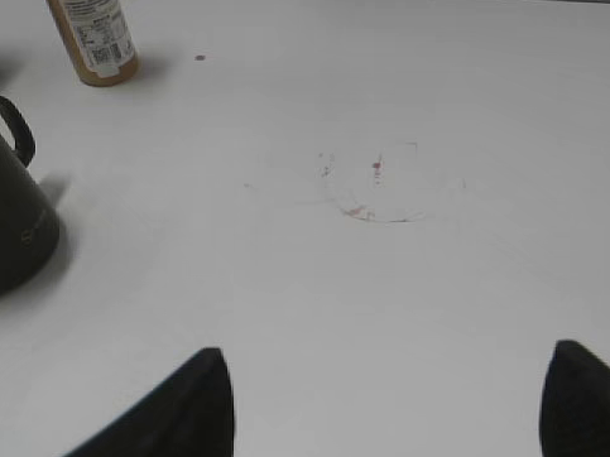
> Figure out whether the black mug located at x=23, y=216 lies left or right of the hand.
Left.
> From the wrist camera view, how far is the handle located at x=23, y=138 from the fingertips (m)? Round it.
0.41 metres.
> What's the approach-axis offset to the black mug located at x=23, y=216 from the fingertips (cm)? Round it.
26 centimetres.
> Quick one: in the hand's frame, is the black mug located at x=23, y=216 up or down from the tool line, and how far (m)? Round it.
0.05 metres down.
